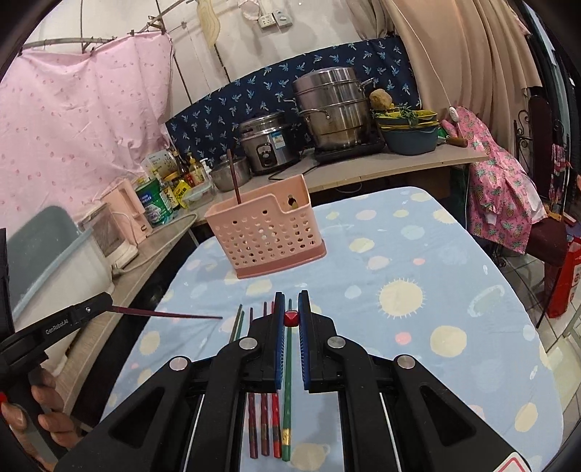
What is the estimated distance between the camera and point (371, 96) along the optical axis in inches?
29.89

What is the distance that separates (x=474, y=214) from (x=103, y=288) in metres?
1.250

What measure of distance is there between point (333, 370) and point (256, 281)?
35.8 centimetres

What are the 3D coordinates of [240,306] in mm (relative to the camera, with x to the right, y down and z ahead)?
(-89, 106, 369)

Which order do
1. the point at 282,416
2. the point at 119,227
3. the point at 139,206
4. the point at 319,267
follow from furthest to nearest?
the point at 139,206 → the point at 119,227 → the point at 319,267 → the point at 282,416

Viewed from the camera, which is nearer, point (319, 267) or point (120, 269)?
point (319, 267)

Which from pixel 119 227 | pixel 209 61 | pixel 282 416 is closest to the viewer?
pixel 282 416

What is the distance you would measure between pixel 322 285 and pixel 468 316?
22.6cm

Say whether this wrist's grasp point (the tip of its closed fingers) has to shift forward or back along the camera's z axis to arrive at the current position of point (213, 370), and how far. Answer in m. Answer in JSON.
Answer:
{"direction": "back", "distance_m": 0.069}

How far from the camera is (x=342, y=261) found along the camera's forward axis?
0.382 metres

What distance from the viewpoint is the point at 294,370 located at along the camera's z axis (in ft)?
0.798

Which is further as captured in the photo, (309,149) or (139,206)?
(309,149)

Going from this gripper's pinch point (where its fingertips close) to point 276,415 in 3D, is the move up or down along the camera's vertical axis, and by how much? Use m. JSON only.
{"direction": "down", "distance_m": 0.152}

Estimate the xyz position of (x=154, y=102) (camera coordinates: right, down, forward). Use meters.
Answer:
(-0.796, -0.817, 0.929)

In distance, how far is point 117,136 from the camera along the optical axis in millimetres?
769

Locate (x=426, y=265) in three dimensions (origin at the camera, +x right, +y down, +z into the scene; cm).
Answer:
(20.6, 3.3, 30.1)

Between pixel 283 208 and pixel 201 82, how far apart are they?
1221mm

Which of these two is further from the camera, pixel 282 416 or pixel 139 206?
pixel 139 206

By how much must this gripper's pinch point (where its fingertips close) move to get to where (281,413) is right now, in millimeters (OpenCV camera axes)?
(-13, 151, 68)

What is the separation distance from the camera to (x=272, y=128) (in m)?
0.862

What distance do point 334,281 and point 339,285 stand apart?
14 mm

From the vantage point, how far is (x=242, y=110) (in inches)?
41.00

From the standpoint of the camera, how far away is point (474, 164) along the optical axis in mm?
604

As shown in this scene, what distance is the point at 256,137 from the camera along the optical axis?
86.8 cm

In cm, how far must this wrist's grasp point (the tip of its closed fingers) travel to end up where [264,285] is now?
27.4

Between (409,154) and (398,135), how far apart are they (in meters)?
0.079

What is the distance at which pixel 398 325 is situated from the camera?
0.242 m
